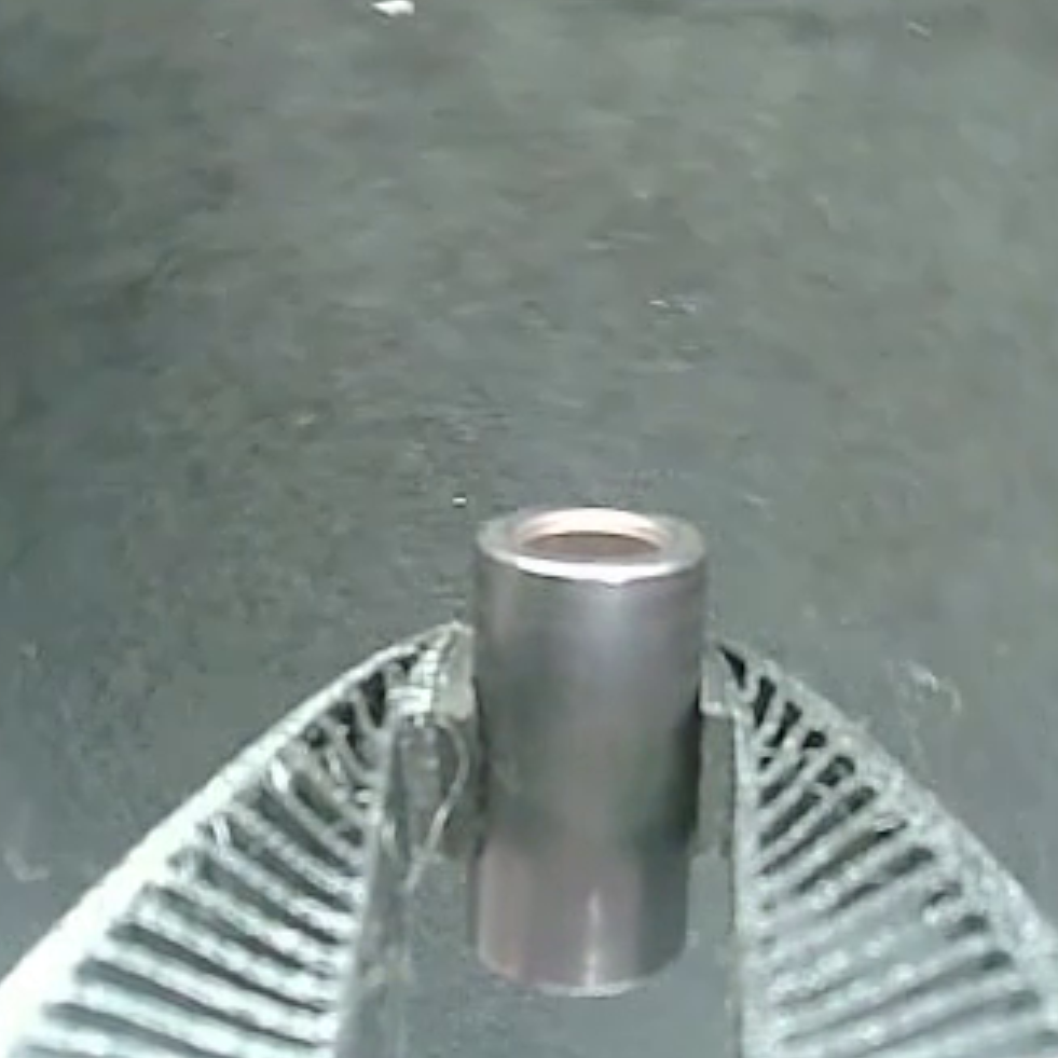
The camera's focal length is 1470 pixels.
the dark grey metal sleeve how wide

approx. 1.7 centimeters

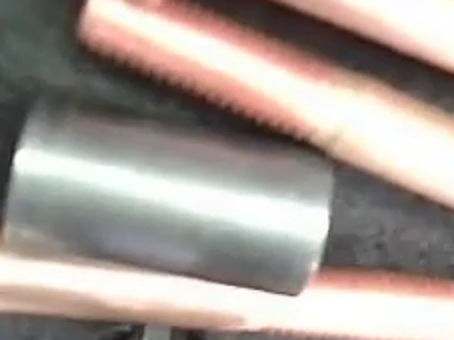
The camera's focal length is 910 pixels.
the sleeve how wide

approx. 1.8 centimeters

